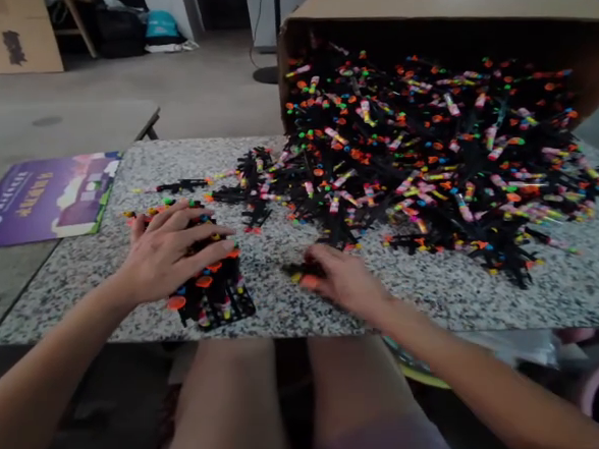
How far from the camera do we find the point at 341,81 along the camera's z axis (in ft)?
1.80

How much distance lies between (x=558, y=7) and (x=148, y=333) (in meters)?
0.89

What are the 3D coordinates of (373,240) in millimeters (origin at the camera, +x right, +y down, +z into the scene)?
(120, 29, 535)

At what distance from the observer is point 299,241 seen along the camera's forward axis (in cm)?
53.5

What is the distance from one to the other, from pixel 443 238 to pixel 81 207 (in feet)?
2.13

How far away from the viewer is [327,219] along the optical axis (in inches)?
21.63

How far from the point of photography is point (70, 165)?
689mm

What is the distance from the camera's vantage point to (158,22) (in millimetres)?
2325

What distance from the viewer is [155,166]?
69.3cm

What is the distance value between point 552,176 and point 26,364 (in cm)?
79.5

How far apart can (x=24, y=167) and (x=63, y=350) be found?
69.5 cm

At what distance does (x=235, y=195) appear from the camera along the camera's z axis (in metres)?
0.58

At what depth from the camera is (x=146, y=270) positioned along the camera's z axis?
28.9 centimetres

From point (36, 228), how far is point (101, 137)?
0.39 meters

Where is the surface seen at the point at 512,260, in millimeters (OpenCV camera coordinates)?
(320, 65, 506)

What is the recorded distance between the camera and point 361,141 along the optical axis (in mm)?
551

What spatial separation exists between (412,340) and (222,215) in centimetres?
38.4

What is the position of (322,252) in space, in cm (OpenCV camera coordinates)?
(2.8, 4.2, 40.8)
